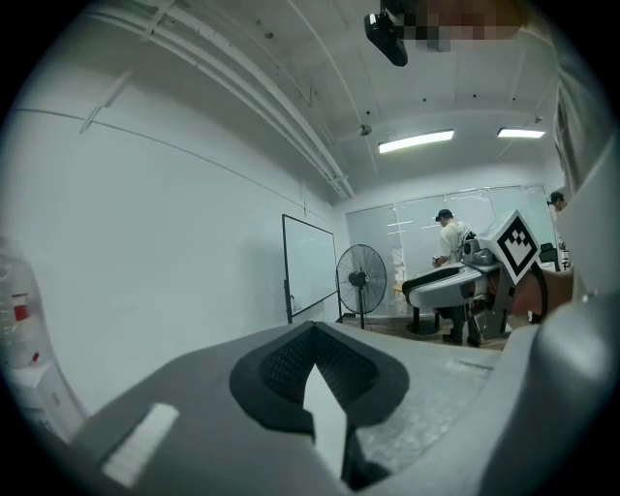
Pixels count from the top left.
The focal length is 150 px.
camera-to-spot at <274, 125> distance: 1.21 meters
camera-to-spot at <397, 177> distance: 2.63 meters
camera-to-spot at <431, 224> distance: 2.30 meters
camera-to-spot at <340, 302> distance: 2.04 meters
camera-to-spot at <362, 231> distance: 2.95 meters
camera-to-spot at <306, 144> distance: 1.57 meters
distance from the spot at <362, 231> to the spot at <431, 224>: 1.37 meters
